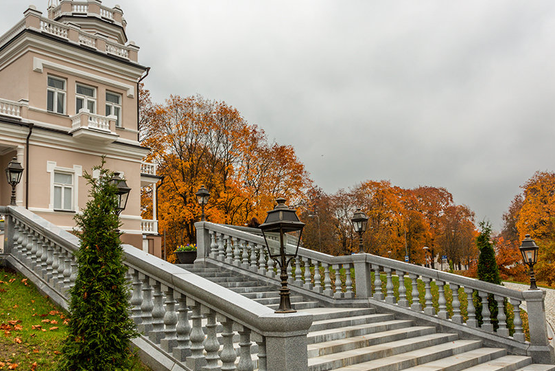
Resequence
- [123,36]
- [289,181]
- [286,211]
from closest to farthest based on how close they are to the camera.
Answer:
[286,211]
[123,36]
[289,181]

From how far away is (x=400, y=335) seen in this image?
8521mm

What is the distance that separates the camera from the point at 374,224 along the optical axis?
47284mm

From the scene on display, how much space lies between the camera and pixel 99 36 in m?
24.0

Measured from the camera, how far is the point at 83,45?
75.7 feet

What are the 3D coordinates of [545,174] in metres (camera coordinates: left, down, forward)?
(-26.59, -1.08, 45.31)

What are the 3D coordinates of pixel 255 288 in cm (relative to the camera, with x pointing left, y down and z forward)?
(51, 241, 1058)

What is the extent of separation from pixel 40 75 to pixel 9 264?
47.5 ft

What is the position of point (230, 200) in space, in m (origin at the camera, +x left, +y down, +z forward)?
(3.05, 0.99, 29.82)

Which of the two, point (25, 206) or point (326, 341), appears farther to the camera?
point (25, 206)

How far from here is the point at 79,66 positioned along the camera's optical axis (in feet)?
75.6

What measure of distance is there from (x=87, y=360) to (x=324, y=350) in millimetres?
3952

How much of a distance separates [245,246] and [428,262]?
156ft

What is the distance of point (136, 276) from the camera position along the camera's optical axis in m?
6.16

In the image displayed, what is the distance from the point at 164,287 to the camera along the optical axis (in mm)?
5677

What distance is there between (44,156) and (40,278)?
14.1m

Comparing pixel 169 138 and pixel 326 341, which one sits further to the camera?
pixel 169 138

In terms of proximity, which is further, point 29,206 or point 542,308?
point 29,206

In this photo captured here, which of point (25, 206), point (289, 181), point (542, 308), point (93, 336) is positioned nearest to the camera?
point (93, 336)

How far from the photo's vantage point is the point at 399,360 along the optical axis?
717cm

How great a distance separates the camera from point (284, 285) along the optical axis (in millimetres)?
5623

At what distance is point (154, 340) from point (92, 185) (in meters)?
2.38

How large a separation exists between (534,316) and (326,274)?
4.42 meters
